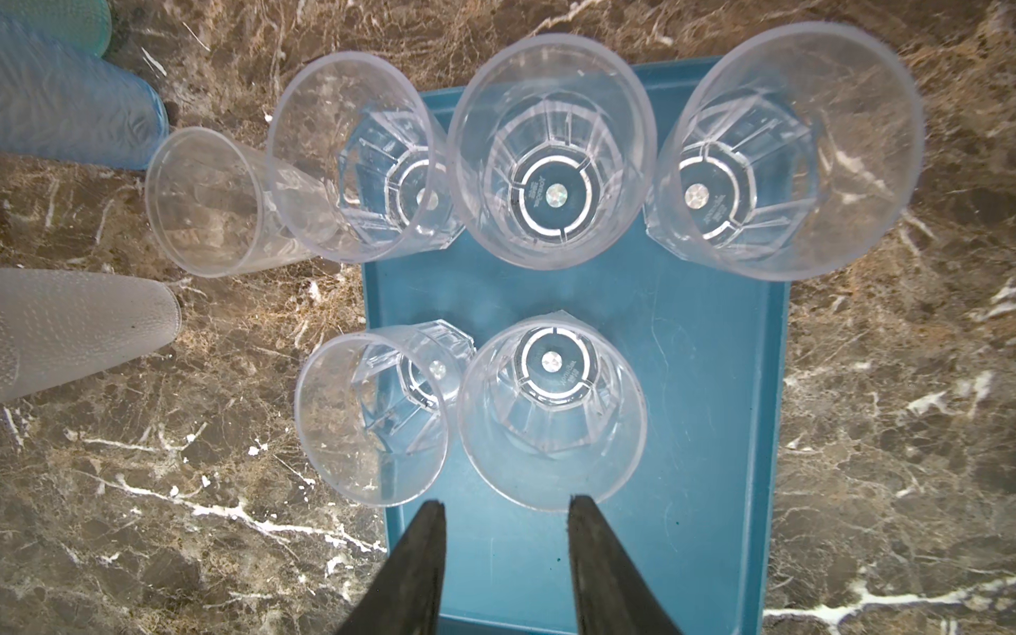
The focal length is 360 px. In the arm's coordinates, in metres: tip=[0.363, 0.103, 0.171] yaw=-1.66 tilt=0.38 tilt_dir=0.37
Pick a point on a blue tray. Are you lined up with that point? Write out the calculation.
Blue tray: pixel (696, 323)
Where the gripper would land: (546, 364)
Gap right in the picture ≈ 0.095 m
Gap up in the picture ≈ 0.031 m
Picture right, in the arm's axes = (cos(yaw), sin(yaw)) = (cos(-1.66), sin(-1.66)) = (-0.089, -0.996)
Picture up, in the arm's axes = (-sin(yaw), cos(yaw)) = (0.996, -0.089)
Move = gap right · picture right + gap up · picture up = 0.095 · (-0.089, -0.996) + 0.031 · (0.996, -0.089) = (0.022, -0.097) m
Goal = tip + move = (0.363, 0.103) + (0.022, -0.097) = (0.385, 0.006) m
Distance to move = √(0.022² + (-0.097)²) = 0.099 m
Lined up (within 0.02 m)? 0.099 ≥ 0.02, so no
